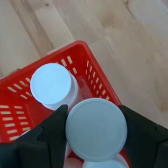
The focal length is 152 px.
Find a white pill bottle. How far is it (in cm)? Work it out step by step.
Position in the image: (94, 128)
Edges: (65, 130), (127, 130)
Size in pixels = 127 - 65 = 62 px
True size ≈ 3.5 cm
Distance from the camera = focal length × true size / size in pixels = 152 × 3.5 / 62 = 8.6 cm
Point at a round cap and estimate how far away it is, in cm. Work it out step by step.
Position in the image: (72, 128)
Edges: (65, 129), (127, 129)
Size in pixels = 127 - 65 = 62 px
True size ≈ 3.5 cm
Distance from the camera = focal length × true size / size in pixels = 152 × 3.5 / 62 = 8.6 cm
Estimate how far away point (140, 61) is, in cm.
18.8
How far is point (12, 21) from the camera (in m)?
0.223
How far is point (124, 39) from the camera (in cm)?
19.7
